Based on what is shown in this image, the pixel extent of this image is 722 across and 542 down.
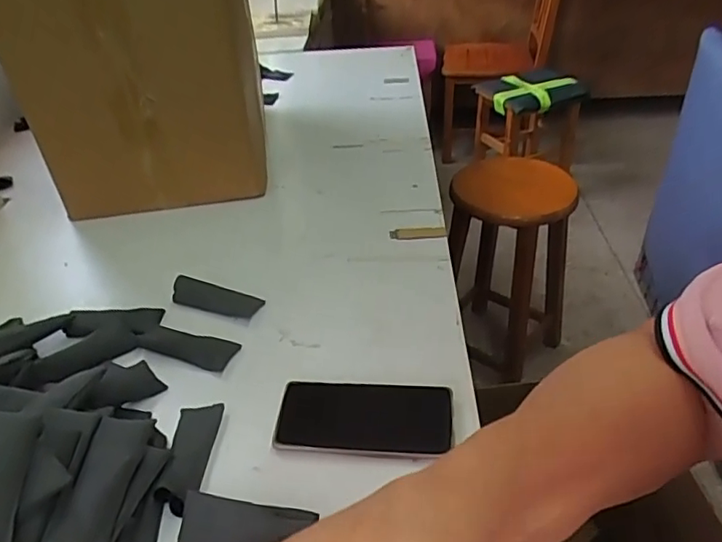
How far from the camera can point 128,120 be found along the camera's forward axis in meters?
0.726

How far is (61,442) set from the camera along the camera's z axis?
1.334ft

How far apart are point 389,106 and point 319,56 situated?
243mm

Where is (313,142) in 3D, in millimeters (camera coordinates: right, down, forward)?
(-85, -228, 977)

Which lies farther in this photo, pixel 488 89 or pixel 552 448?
pixel 488 89

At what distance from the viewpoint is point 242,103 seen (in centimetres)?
82.8

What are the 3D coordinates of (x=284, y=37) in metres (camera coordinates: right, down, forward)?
(-0.204, -0.625, 1.473)

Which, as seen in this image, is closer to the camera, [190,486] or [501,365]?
[190,486]

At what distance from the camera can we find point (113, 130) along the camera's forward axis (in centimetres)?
72.7

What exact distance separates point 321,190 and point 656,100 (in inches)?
80.96

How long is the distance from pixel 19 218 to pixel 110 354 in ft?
1.572

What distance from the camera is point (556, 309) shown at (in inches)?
62.72

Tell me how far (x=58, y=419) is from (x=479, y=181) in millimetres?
1020

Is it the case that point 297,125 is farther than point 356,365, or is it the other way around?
point 297,125

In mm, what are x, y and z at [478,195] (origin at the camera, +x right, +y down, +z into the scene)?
(266, -171, 1250)

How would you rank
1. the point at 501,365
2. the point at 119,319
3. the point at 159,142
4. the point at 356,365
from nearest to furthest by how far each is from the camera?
the point at 356,365 → the point at 119,319 → the point at 159,142 → the point at 501,365

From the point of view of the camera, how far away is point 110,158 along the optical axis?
0.762 m

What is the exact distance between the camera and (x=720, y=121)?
4.731 ft

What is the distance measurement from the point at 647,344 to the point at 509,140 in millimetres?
1750

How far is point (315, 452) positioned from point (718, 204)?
1563 millimetres

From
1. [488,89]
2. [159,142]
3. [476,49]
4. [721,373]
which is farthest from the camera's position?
[476,49]

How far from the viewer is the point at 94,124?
2.360 ft

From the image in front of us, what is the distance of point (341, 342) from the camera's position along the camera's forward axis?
1.929 ft
